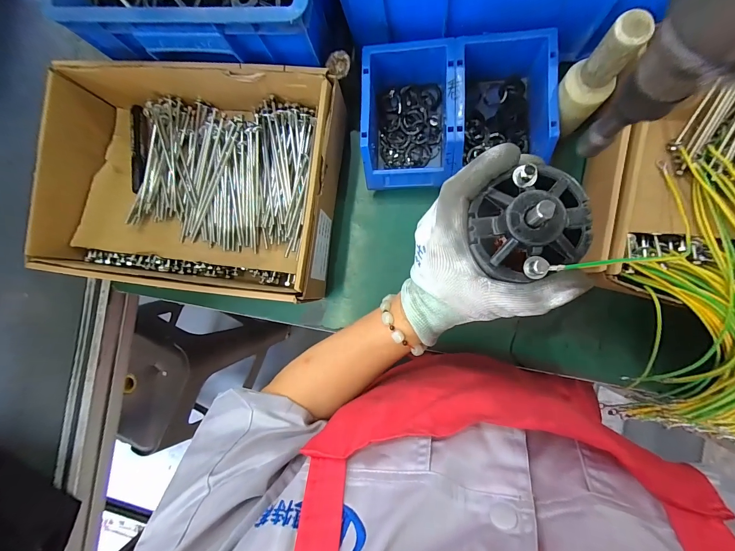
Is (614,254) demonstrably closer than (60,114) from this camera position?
Yes

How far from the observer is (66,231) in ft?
1.464

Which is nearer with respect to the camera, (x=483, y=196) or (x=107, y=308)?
(x=483, y=196)

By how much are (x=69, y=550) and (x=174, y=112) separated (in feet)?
2.283

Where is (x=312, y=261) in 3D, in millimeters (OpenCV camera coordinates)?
(-62, -16, 371)

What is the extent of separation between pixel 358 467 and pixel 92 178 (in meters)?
0.538

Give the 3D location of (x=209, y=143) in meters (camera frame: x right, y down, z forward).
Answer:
(-0.210, -0.176, 0.442)

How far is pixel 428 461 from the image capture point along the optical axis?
204 millimetres

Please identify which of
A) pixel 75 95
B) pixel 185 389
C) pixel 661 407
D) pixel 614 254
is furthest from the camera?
pixel 185 389

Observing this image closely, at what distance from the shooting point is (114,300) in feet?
1.718

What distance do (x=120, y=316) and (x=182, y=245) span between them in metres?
0.214

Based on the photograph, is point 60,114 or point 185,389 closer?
point 60,114

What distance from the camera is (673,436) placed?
3.110 ft

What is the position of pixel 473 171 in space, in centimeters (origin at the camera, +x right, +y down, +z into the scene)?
(6.6, -6.4, 20.2)

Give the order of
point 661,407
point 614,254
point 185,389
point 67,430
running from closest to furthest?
point 614,254 → point 661,407 → point 67,430 → point 185,389

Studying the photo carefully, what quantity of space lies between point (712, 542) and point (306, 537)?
0.655 ft

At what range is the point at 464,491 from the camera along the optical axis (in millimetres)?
199

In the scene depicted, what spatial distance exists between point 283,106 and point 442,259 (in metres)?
0.326

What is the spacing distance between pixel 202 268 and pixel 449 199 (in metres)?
0.357

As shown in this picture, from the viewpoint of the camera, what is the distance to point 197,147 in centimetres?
44.7

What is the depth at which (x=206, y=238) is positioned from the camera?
0.430 meters

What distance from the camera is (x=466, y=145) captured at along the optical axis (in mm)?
421

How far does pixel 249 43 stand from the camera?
368 mm
